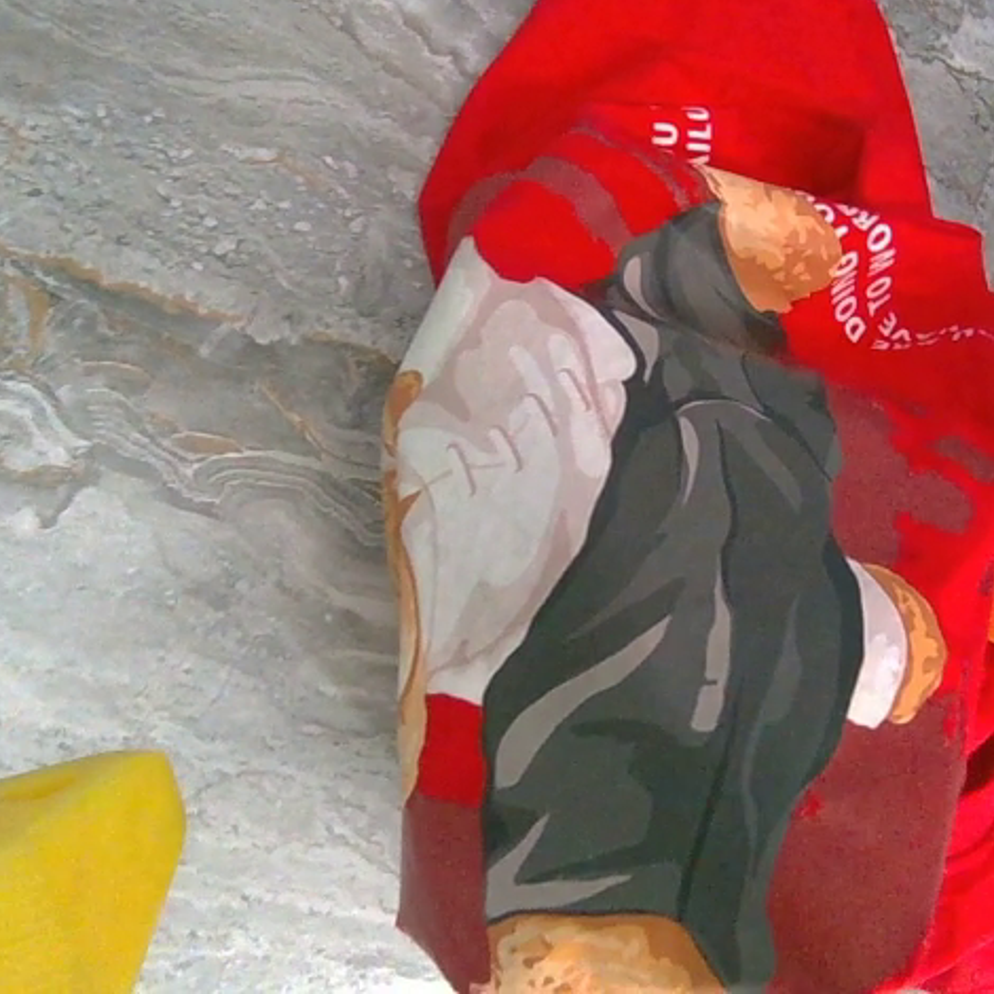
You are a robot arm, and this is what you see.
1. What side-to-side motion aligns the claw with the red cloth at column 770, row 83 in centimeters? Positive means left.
-6.4
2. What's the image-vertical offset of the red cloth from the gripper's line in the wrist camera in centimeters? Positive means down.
-7.5
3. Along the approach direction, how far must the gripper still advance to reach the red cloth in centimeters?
26.2
